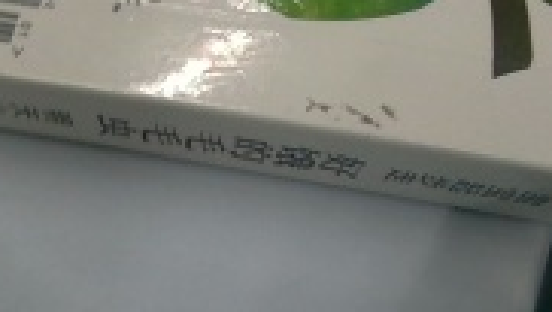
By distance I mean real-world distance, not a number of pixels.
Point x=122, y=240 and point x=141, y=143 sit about 15 millimeters from each other.
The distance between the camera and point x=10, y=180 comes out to 99 millimeters.
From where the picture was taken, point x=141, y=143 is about 99 millimeters away.
